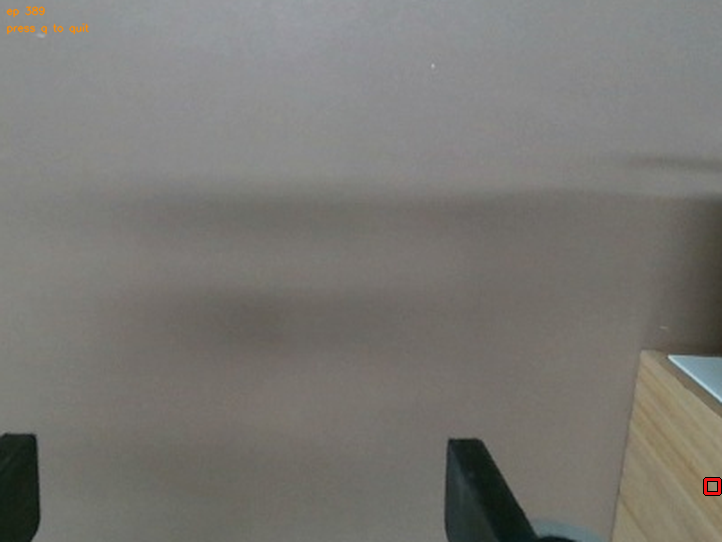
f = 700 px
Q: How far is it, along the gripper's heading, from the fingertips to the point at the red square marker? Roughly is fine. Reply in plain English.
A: 26 centimetres ahead.
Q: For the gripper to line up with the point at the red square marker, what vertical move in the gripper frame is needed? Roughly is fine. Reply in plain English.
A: Move 15 centimetres down.
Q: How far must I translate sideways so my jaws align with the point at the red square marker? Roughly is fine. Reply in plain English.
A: I'd say 28 centimetres to the right.
